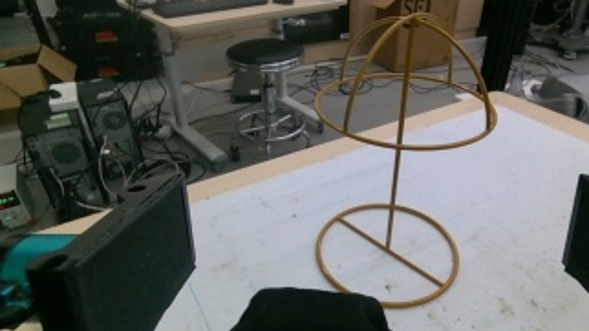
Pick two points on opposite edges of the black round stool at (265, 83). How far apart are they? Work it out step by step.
Actual size ≈ 46.3 cm
Edge pixels: (262, 38), (270, 148)
Size in pixels = √((270 - 262)² + (148 - 38)²) = 110 px
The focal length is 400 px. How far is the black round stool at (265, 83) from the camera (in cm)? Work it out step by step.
Distance from the camera = focal length × actual size / size in pixels = 400 × 46.3 / 110 = 168.4 cm
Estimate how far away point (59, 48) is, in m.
2.366
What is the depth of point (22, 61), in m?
2.123
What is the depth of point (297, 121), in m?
1.945
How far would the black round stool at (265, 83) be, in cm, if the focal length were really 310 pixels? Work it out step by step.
Distance from the camera = focal length × actual size / size in pixels = 310 × 46.3 / 110 = 130.5 cm
